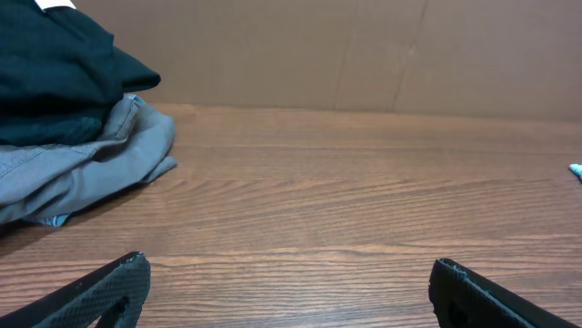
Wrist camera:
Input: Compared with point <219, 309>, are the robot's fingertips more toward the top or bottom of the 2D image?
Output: Top
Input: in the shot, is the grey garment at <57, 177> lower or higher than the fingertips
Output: Higher
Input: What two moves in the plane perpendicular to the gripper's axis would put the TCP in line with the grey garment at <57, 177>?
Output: 22.0 cm to the left; 5.9 cm down
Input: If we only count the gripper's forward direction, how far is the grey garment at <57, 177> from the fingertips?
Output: About 17.0 cm
